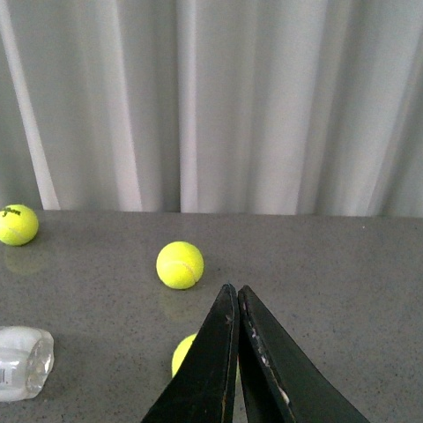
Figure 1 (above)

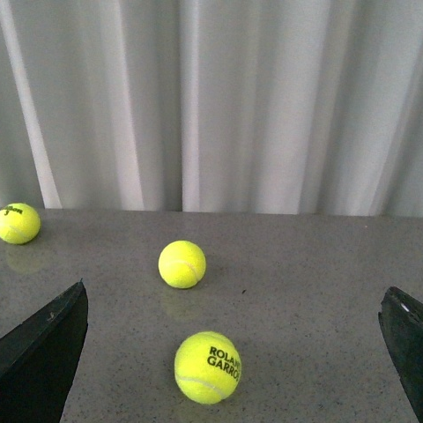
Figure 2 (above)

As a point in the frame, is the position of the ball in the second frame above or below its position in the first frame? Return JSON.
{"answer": "below"}

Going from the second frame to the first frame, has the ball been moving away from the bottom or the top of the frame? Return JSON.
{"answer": "the bottom"}

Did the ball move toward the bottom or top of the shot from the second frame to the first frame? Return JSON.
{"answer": "top"}

